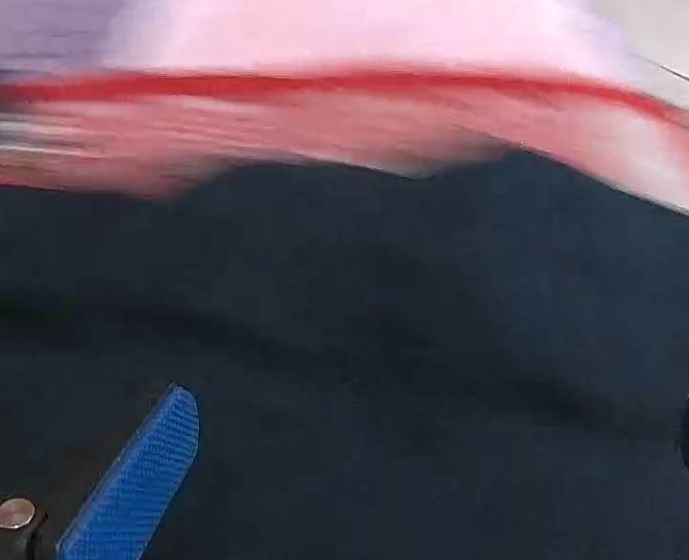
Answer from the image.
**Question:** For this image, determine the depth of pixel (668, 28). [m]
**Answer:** 1.170 m

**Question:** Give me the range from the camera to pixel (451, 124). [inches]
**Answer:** 11.2 in

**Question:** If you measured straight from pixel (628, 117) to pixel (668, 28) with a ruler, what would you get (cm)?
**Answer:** 117.7 cm

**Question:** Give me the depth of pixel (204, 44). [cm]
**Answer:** 33.4 cm

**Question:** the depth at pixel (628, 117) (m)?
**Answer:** 0.301 m

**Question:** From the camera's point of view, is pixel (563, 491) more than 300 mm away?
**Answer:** Nope

